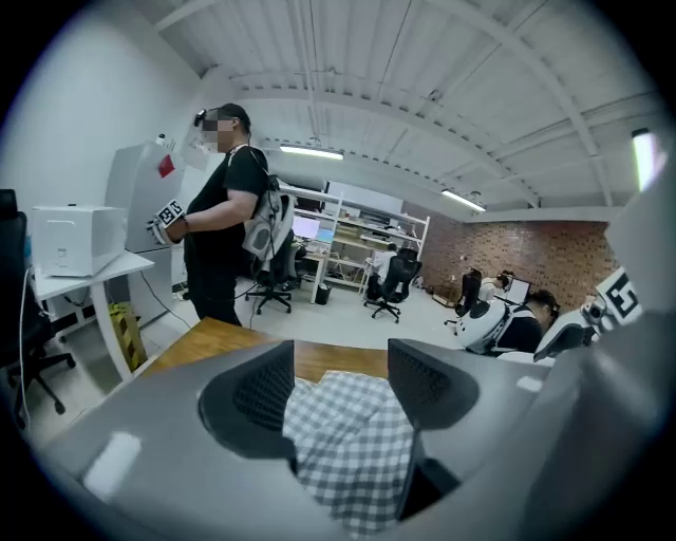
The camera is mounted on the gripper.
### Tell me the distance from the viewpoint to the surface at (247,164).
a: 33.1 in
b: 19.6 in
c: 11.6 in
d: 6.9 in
b: 19.6 in

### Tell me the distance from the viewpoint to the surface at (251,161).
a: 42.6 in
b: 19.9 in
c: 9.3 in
b: 19.9 in

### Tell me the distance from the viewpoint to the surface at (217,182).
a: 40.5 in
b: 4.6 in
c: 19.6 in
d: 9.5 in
c: 19.6 in

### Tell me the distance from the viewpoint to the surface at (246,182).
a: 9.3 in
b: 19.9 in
b: 19.9 in

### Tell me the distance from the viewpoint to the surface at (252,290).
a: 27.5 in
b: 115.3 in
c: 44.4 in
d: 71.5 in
d: 71.5 in

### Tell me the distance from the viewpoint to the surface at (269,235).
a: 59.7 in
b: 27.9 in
b: 27.9 in

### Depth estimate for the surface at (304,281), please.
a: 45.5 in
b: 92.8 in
b: 92.8 in

